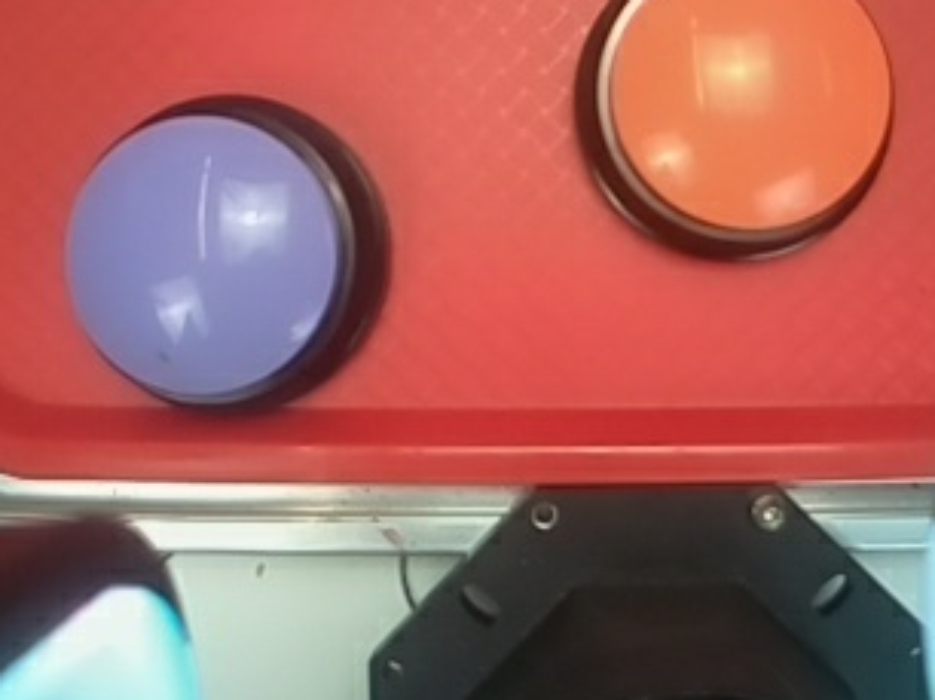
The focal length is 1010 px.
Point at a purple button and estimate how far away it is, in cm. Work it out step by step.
Pixel: (206, 258)
Endpoints: (126, 373), (282, 139)
Apparent span = sqrt((282 - 126)^2 + (373 - 139)^2) = 281 px
Actual span ≈ 7.0 cm
Distance from the camera = focal length * actual span / apparent span = 1010 * 7.0 / 281 = 25.2 cm
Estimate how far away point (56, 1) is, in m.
0.285
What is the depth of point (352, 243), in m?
0.253
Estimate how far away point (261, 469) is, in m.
0.265
